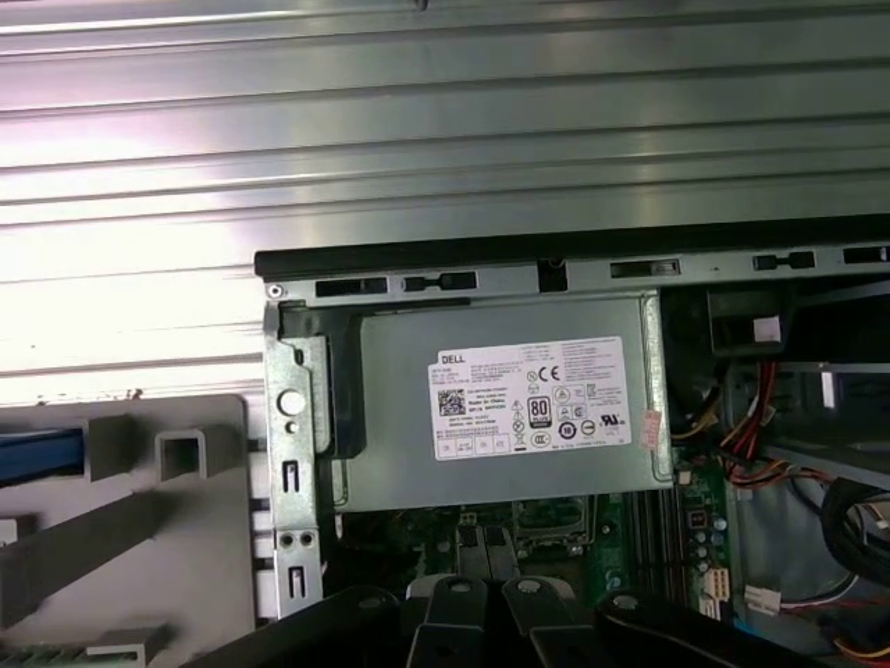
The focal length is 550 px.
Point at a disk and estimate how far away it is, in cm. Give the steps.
Location: (35, 455)
Opposite edges: (39, 431), (43, 478)
Size in pixels = √((43 - 39)² + (478 - 431)²) = 47 px
True size ≈ 2.6 cm
Depth = focal length × true size / size in pixels = 550 × 2.6 / 47 = 30.4 cm
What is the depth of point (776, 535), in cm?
36.8
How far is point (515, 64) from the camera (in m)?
0.386
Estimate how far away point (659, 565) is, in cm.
34.9
